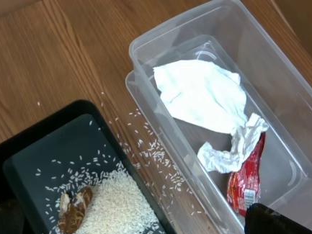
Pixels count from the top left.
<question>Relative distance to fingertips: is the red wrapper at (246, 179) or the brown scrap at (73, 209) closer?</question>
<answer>The answer is the brown scrap.</answer>
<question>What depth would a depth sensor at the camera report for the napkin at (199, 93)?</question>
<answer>The camera is 0.392 m from the napkin at (199, 93).</answer>
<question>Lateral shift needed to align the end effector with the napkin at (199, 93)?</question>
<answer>0.107 m to the right, more or less.</answer>
